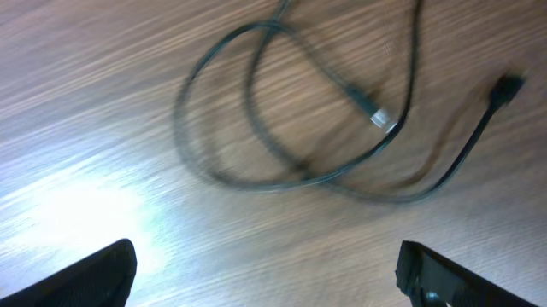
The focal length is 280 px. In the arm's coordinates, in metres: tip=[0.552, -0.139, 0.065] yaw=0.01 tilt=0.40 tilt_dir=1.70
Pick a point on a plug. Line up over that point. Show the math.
Plug: at (508, 86)
Going straight down, the gripper lands at: (277, 207)
Gap right in the image ≈ 0.128 m
Gap up in the image ≈ 0.070 m
Image right, in the arm's axes = (cos(yaw), sin(yaw)) = (cos(0.01), sin(0.01)) = (1.000, 0.010)
Image up, in the arm's axes = (-sin(yaw), cos(yaw)) = (-0.010, 1.000)
Move = gap right * image right + gap up * image up = 0.128 * (1.000, 0.010) + 0.070 * (-0.010, 1.000) = (0.127, 0.071) m
Target = tip + move = (0.552, -0.139) + (0.127, 0.071) = (0.679, -0.068) m
Distance to move = sqrt(0.127^2 + 0.071^2) = 0.145 m
Lined up before moving (within 0.02 m)? 0.145 >= 0.02, so no
